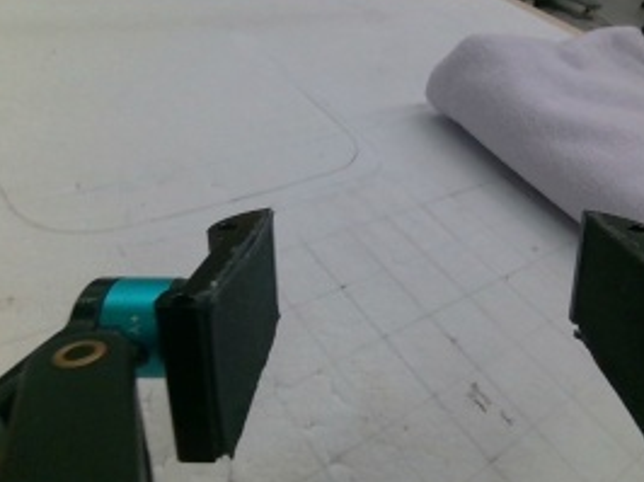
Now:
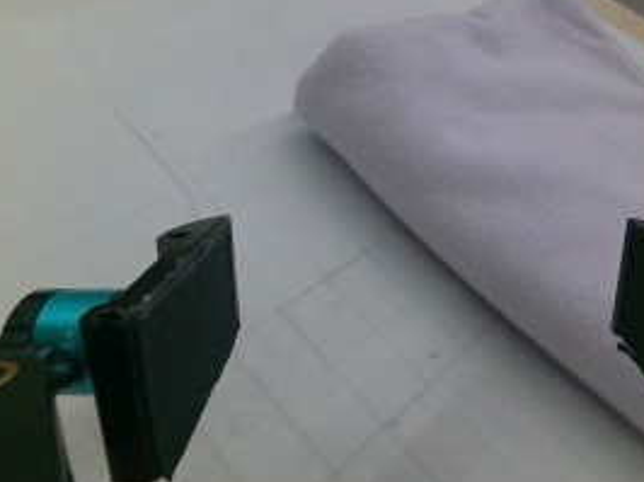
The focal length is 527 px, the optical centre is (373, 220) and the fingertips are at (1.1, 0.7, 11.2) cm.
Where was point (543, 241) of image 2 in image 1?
[620, 167]
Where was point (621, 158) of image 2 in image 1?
out of view
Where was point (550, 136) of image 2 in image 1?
[623, 118]
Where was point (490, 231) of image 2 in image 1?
[579, 160]
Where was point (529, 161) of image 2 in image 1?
[609, 124]
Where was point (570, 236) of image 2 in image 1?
[641, 166]
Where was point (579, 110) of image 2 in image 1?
out of view
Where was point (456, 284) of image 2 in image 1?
[549, 213]
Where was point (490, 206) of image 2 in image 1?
[578, 144]
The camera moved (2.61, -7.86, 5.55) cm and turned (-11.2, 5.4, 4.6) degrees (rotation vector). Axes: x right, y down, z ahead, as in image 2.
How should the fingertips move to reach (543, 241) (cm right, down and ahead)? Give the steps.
In image 1: (620, 167)
Lens distortion: small
Without the rotation = (620, 167) rotated by (11.2, -5.4, -4.6) degrees = (562, 46)
Disparity in y = 46 - 241 = -195 px
Pixels from centre = 46 - 220 = -174 px
Depth = (focal length * move down - pixels from centre * move ahead) / disparity = (527 * (-7.86) - (-174) * 5.55) / (-195) = (-4142.22 - (-965.7)) / (-195) = -3176.52 / (-195) = 16.3 cm
Right of the camera = (x - centre x) * depth / focal length = (543 - 373) * 16.3 / 527 = 5.3 cm
Down from the camera = (y - centre y) * depth / focal length = (241 - 220) * 16.3 / 527 = 0.6 cm
Offset = (right, down, depth) - fingertips = (5.3, 0.6, 16.3) - (1.1, 0.7, 11.2) = (4.2, -0.1, 5.1) cm
Is that point where the fingertips would close? no
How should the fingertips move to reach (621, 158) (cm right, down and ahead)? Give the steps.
In image 1: out of view, so can't triangulate
Depth by eye ≈ 20.1 cm
Right of the camera = (x - centre x) * depth / focal length = (621 - 373) * 20.1 / 527 = 9.5 cm
Down from the camera = (y - centre y) * depth / focal length = (158 - 220) * 20.1 / 527 = -2.4 cm
Offset = (right, down, depth) - fingertips = (9.5, -2.4, 20.1) - (1.1, 0.7, 11.2) = (8.4, -3.1, 8.9) cm
Is that point where the fingertips would close? no
